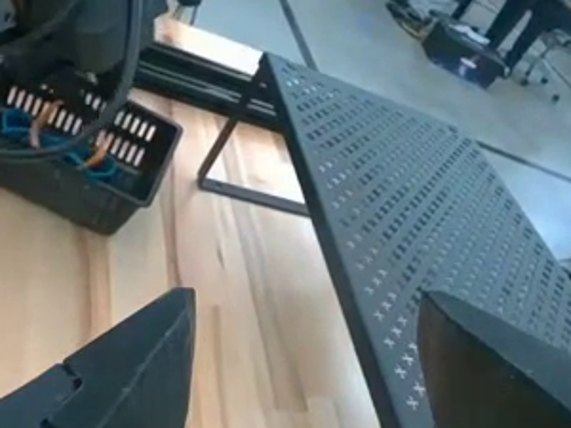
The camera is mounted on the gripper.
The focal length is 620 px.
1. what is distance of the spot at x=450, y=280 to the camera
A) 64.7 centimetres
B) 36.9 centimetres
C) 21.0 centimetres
B) 36.9 centimetres
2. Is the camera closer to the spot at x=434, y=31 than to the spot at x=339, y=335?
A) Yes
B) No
B) No
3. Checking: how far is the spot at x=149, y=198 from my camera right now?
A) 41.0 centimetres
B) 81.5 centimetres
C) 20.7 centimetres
A) 41.0 centimetres
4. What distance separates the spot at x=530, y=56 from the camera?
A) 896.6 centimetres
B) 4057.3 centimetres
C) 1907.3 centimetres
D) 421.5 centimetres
D) 421.5 centimetres
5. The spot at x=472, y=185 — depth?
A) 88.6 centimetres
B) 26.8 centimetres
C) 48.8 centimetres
C) 48.8 centimetres
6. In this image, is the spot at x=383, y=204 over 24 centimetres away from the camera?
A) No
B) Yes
B) Yes
